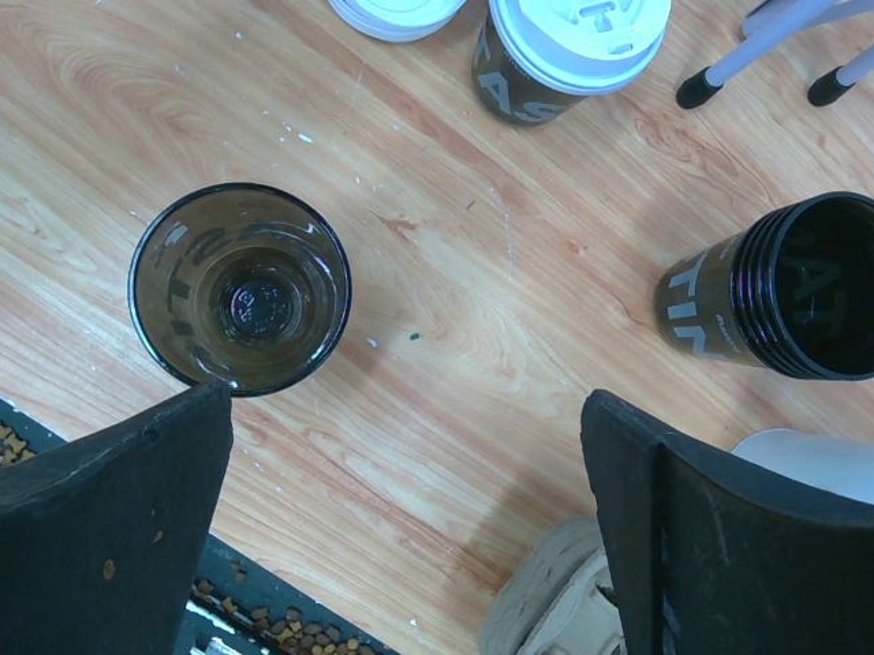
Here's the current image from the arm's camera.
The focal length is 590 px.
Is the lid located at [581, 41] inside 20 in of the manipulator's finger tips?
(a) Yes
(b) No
(a)

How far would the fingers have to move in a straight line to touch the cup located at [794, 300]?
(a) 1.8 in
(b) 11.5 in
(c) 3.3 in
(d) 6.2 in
(b)

